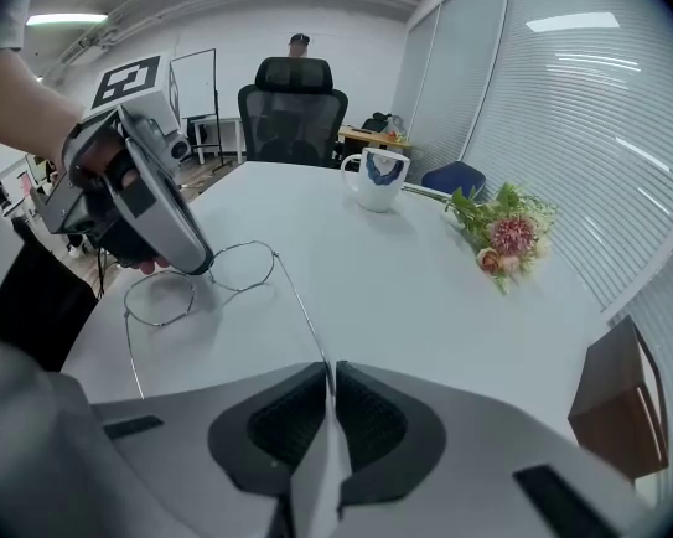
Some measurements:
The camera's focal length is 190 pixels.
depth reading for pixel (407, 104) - 1846 millimeters
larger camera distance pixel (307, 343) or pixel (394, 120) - Pixel (394, 120)
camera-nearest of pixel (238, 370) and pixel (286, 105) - Pixel (238, 370)
